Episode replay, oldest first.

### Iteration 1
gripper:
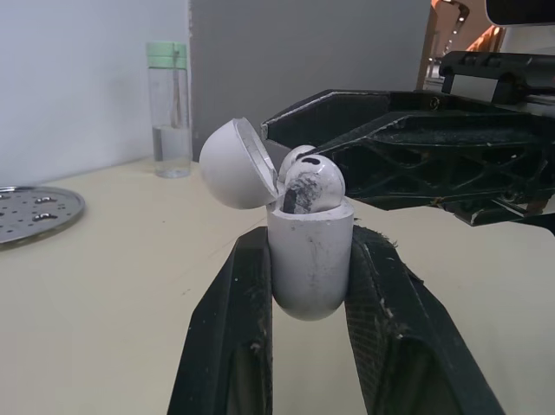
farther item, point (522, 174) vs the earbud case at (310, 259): Point (522, 174).

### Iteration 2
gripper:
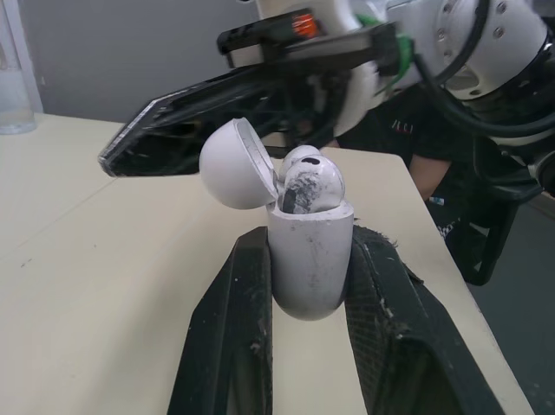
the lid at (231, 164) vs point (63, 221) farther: Point (63, 221).
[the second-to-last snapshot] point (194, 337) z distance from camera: 6 cm.
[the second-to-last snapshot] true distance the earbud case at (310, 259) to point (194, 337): 3 cm.
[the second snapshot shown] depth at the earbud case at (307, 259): 8 cm.
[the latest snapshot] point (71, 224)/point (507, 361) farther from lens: Point (71, 224).
